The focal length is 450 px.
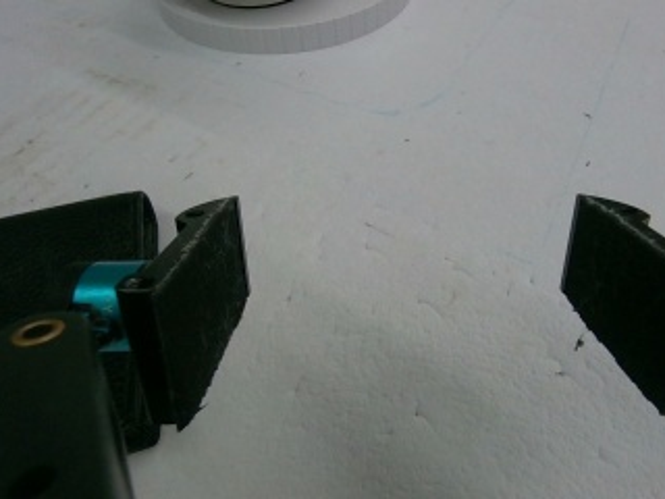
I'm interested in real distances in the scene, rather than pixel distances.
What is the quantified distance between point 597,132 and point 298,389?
0.175 meters

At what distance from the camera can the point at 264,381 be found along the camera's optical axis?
0.143 m

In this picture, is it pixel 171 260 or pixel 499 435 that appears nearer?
pixel 171 260

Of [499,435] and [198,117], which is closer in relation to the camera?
[499,435]

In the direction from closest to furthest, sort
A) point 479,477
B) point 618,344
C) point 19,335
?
1. point 19,335
2. point 618,344
3. point 479,477

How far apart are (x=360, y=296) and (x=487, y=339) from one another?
0.147 ft

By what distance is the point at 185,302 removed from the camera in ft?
0.267

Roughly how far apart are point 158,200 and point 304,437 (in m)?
0.117

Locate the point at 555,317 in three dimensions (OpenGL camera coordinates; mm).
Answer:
(75, -23, -145)

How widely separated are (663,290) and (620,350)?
19mm

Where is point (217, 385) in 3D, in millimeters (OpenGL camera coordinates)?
(-35, -42, -143)

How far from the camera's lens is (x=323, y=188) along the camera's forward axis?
19.1cm

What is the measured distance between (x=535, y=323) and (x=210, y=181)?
0.463ft

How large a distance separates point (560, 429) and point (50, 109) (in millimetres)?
269

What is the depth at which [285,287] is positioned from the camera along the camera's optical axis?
0.163 meters

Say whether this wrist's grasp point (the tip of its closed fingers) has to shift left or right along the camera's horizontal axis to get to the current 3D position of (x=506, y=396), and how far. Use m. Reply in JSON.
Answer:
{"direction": "right", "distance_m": 0.034}

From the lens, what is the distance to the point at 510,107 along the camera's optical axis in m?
0.213

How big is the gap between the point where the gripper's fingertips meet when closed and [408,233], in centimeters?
6.3

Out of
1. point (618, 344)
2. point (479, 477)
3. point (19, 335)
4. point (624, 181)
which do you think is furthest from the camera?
point (624, 181)

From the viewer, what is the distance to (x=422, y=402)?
0.438 feet

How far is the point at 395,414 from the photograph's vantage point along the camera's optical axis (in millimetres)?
132

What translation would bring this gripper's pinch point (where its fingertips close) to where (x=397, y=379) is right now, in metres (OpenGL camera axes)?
(0.002, -0.034, -0.027)

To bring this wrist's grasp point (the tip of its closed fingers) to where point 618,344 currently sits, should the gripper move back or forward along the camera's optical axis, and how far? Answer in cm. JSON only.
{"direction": "back", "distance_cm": 2.2}

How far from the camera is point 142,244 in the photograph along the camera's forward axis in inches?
6.18

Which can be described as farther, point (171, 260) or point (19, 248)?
point (19, 248)

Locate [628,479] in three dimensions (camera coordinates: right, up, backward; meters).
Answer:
(0.080, -0.062, -0.115)

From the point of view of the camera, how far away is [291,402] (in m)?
0.138
